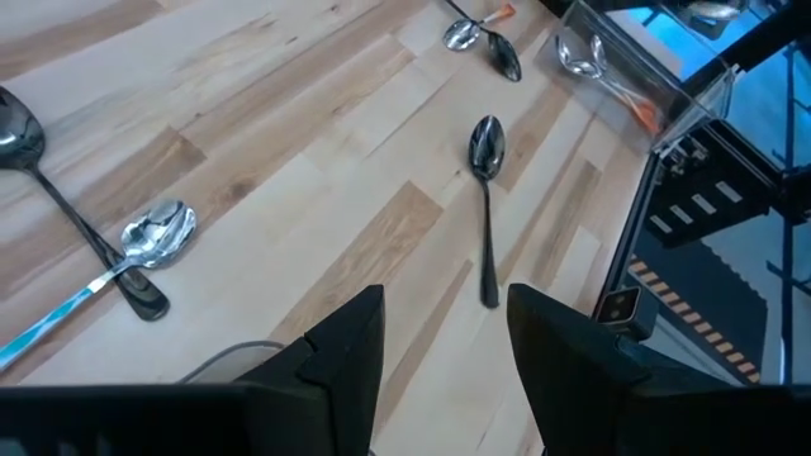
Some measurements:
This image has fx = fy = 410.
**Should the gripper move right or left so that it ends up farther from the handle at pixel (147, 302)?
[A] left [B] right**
[B] right

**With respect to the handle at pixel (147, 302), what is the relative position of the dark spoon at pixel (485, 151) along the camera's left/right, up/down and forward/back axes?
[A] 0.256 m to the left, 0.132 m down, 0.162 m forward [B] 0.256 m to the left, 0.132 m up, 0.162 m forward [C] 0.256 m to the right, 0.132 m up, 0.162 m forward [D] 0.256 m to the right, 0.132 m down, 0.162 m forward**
[C] 0.256 m to the right, 0.132 m up, 0.162 m forward

